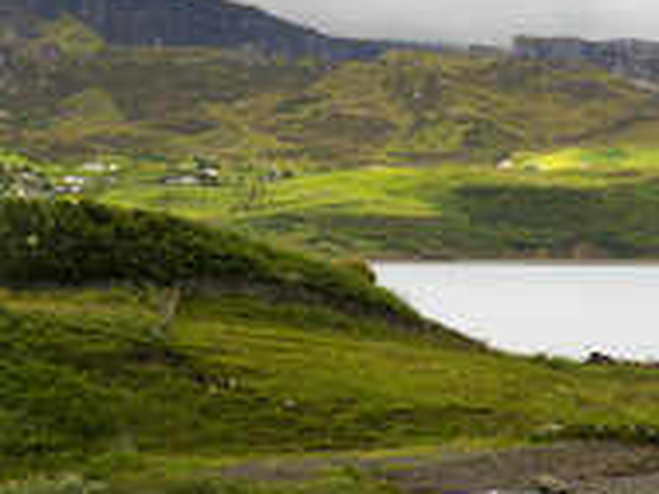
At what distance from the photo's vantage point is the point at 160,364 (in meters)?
59.9

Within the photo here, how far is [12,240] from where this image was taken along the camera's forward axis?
74.2m

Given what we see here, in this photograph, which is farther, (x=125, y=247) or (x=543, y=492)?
(x=125, y=247)

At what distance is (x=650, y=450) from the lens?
2192 inches

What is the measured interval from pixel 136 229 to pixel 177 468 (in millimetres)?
27984

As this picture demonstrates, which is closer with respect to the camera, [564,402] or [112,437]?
[112,437]

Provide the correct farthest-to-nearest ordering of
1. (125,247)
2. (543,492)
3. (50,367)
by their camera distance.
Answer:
1. (125,247)
2. (50,367)
3. (543,492)

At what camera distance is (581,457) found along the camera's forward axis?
178ft

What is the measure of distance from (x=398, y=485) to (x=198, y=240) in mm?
32063

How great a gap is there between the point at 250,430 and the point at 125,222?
922 inches

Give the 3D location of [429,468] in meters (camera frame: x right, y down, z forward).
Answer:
(3.13, 6.86, 50.64)

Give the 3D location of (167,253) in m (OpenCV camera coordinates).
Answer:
(-7.01, 0.33, 75.28)

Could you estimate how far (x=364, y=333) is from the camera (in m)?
76.5

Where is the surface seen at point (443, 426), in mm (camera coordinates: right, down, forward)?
(4133, 6481, 58826)

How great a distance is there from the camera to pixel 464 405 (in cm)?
6121

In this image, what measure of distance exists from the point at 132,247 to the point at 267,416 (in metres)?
20.1

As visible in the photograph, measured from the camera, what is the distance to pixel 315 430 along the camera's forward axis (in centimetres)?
5653

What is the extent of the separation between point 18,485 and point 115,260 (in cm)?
3055

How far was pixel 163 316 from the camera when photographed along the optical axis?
65.4 metres

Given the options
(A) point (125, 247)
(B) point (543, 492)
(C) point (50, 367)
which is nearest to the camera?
(B) point (543, 492)

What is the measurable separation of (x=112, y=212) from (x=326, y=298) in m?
10.6

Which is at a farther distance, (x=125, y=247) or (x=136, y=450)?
(x=125, y=247)

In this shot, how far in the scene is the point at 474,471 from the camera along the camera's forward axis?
50474 mm
